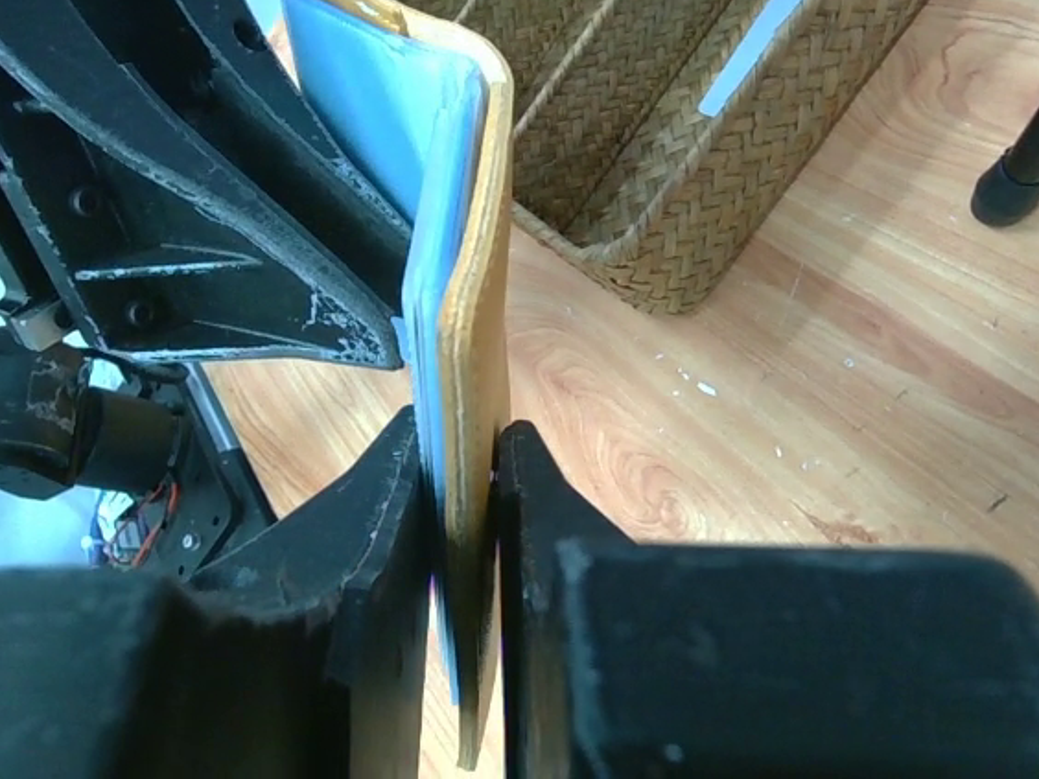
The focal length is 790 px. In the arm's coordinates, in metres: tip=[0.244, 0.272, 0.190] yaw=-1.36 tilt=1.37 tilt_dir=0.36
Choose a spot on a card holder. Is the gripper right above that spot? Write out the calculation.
Card holder: pixel (408, 83)
Spot straight below the gripper: (785, 553)
Gap right in the image ≈ 0.011 m (measured in the arm's xy plane; from this camera angle, the point appears left of the landing spot)
Gap up in the image ≈ 0.056 m
Image right, in the arm's axes = (cos(yaw), sin(yaw)) = (cos(-1.36), sin(-1.36)) = (0.209, -0.978)
Image up, in the arm's axes = (-sin(yaw), cos(yaw)) = (0.978, 0.209)
Move = gap right × image right + gap up × image up = 0.011 × (0.209, -0.978) + 0.056 × (0.978, 0.209) = (0.057, 0.001) m
Goal = tip + move = (0.244, 0.272) + (0.057, 0.001) = (0.301, 0.273) m
Distance to move = √(0.057² + 0.001²) = 0.057 m
Lined up (within 0.02 m)? 0.057 ≥ 0.02, so no
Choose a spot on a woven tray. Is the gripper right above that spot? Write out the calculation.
Woven tray: pixel (619, 34)
Spot straight below the gripper: (785, 553)
Gap right in the image ≈ -0.018 m
Gap up in the image ≈ 0.211 m
Image right, in the arm's axes = (cos(yaw), sin(yaw)) = (cos(-1.36), sin(-1.36)) = (0.209, -0.978)
Image up, in the arm's axes = (-sin(yaw), cos(yaw)) = (0.978, 0.209)
Move = gap right × image right + gap up × image up = -0.018 × (0.209, -0.978) + 0.211 × (0.978, 0.209) = (0.203, 0.062) m
Goal = tip + move = (0.244, 0.272) + (0.203, 0.062) = (0.447, 0.334) m
Distance to move = √(0.203² + 0.062²) = 0.212 m
Lined up (within 0.02 m)? 0.212 ≥ 0.02, so no
